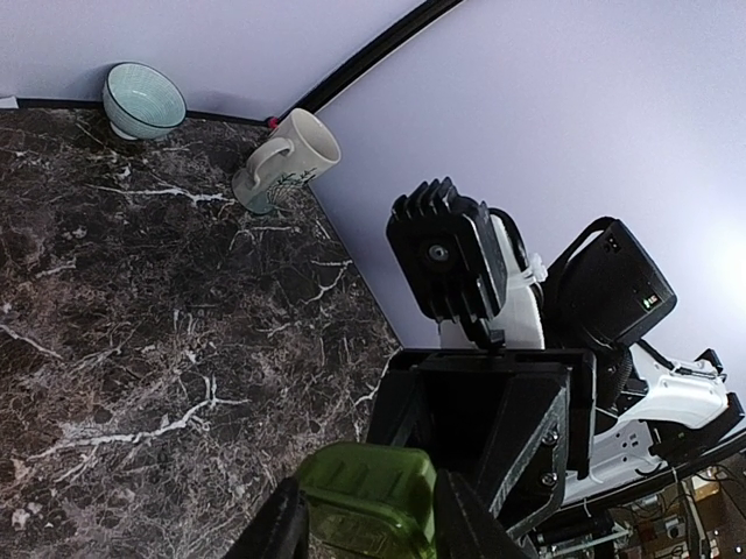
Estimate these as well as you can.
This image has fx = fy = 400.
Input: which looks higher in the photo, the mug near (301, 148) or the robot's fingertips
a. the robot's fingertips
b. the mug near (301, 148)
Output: b
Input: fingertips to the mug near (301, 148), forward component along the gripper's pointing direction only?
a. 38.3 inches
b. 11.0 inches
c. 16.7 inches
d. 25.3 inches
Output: c
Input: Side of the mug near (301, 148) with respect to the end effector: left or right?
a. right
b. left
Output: b
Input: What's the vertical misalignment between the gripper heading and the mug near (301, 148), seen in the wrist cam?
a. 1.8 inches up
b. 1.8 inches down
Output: a
